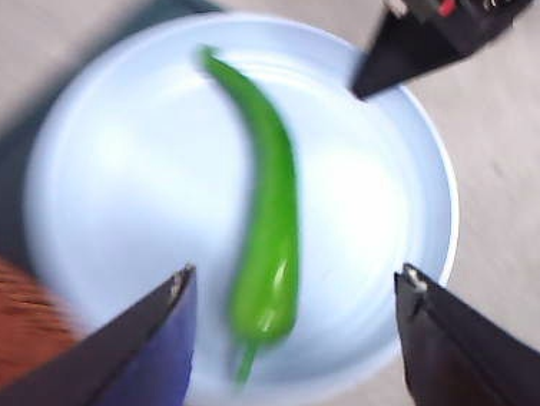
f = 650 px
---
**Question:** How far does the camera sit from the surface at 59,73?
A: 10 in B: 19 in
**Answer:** B

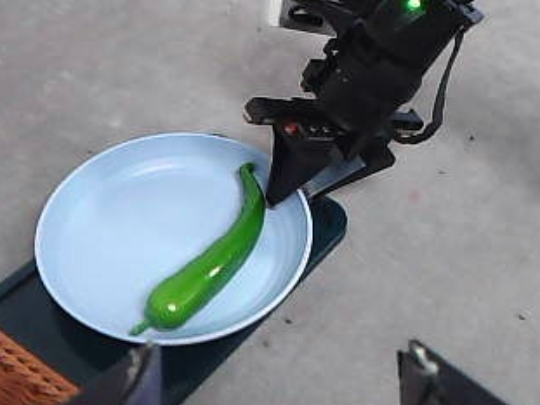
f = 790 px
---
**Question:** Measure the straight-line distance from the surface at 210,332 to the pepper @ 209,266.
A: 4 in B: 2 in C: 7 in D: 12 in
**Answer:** B

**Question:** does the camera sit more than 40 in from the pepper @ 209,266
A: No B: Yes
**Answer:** A

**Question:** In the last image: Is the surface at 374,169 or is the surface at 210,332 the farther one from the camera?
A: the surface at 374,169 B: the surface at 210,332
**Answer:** A

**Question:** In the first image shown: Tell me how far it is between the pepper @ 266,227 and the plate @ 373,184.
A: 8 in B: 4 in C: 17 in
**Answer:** B

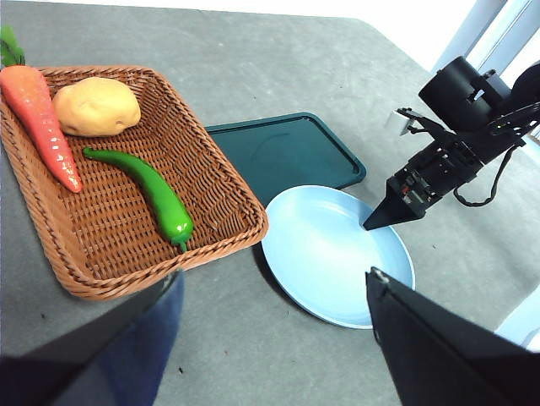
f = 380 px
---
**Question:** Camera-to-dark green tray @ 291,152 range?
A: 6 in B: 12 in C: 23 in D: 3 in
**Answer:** C

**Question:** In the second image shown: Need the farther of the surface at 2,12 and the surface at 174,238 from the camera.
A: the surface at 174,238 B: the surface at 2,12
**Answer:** B

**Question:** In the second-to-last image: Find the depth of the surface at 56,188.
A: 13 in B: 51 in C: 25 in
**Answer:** C

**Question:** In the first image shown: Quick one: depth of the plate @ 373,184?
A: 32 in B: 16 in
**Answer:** B

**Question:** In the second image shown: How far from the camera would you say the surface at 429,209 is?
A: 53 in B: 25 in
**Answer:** B

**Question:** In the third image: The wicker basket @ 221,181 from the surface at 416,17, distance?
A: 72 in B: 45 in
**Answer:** B

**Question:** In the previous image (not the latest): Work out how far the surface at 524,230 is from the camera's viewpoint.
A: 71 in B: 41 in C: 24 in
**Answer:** C

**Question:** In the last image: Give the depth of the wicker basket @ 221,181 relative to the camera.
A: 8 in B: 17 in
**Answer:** B

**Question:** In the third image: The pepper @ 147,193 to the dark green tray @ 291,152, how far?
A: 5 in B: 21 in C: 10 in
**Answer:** C

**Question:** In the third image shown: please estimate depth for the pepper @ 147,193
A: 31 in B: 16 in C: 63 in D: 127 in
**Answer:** B

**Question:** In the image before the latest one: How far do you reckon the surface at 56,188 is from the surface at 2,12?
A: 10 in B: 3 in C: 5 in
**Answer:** A

